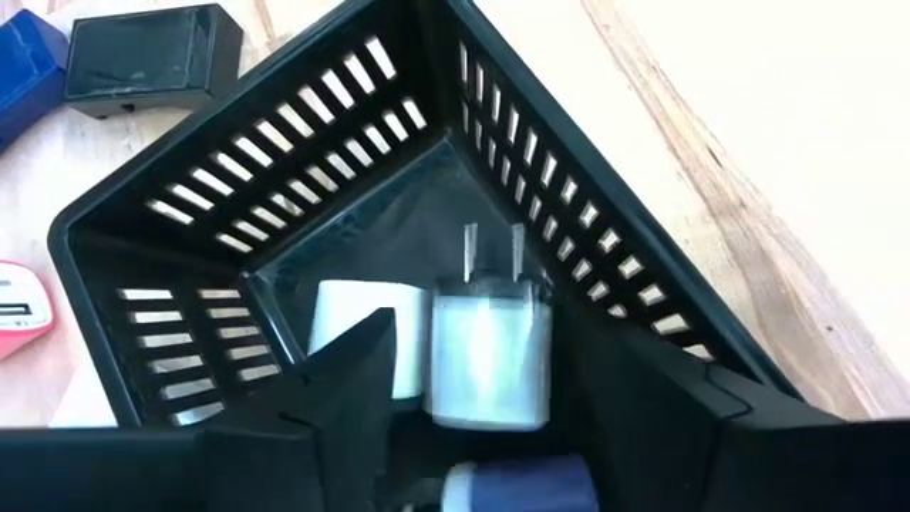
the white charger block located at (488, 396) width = 1.1 inches
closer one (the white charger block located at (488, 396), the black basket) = the white charger block
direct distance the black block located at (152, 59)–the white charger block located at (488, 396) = 6.5 inches
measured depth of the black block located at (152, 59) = 6.4 inches
